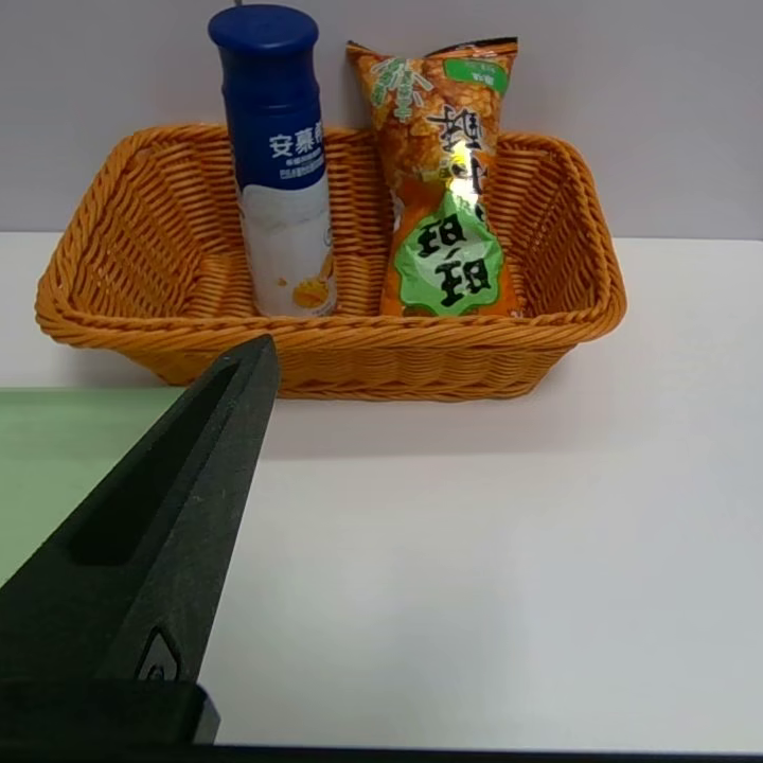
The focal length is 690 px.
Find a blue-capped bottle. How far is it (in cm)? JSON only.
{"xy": [263, 35], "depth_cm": 30.5}
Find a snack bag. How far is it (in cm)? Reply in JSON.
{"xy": [432, 93], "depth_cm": 38.6}
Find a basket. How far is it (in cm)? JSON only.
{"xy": [145, 284], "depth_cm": 41.2}
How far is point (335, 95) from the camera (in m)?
0.43
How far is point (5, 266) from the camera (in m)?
0.48
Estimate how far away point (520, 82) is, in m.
0.44
